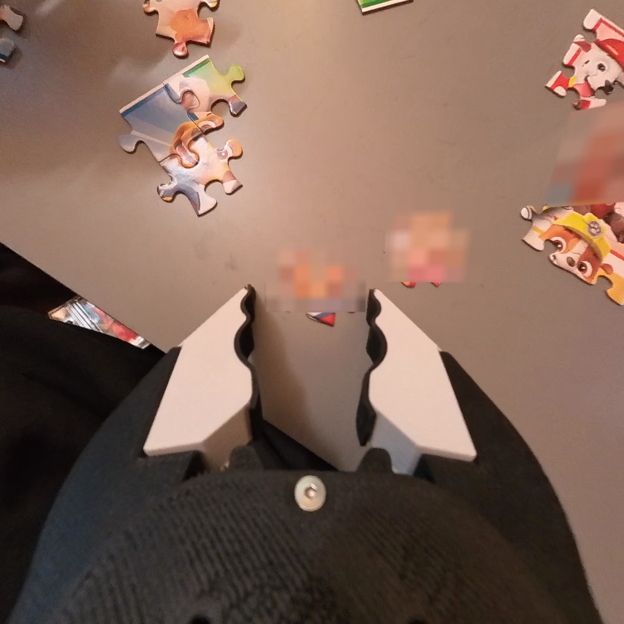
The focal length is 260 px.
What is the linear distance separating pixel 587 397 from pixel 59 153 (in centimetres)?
35.0

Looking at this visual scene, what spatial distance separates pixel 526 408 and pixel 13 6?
39.0 cm

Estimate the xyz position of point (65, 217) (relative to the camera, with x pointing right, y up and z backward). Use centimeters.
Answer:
(-14.2, 5.4, -15.0)

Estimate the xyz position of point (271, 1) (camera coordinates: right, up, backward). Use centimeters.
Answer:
(-2.6, 19.6, -16.5)

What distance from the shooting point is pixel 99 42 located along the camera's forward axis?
6.17 inches

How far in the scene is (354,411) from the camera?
15.5cm

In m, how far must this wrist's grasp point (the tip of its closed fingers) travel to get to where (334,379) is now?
0.056

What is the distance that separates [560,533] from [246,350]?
0.096 metres

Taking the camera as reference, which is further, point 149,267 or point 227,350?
point 149,267

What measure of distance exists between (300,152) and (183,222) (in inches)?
3.27

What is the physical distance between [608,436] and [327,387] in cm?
17.8

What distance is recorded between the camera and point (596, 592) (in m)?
0.157

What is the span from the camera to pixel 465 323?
0.532ft

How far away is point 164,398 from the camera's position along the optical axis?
72 millimetres

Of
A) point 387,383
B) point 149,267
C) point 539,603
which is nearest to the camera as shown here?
point 539,603

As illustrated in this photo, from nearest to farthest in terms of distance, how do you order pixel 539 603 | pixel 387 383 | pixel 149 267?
pixel 539 603 → pixel 387 383 → pixel 149 267

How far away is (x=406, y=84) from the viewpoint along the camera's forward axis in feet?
0.552

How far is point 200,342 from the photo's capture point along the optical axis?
9.3 centimetres

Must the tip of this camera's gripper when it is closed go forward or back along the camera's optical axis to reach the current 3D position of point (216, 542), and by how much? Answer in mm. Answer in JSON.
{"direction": "back", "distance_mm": 109}

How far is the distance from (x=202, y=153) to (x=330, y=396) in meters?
0.164

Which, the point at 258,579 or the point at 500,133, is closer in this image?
the point at 258,579

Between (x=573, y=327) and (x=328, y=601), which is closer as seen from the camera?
(x=328, y=601)

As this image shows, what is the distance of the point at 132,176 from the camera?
0.154 meters

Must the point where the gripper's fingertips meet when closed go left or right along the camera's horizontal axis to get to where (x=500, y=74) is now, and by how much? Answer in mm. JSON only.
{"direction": "right", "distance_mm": 124}

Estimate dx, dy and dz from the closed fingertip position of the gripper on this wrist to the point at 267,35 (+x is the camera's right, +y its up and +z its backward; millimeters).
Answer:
(-28, 159, -12)

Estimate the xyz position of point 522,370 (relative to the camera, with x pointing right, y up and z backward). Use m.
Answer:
(0.130, -0.036, -0.162)

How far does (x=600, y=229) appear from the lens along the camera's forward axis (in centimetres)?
17.0
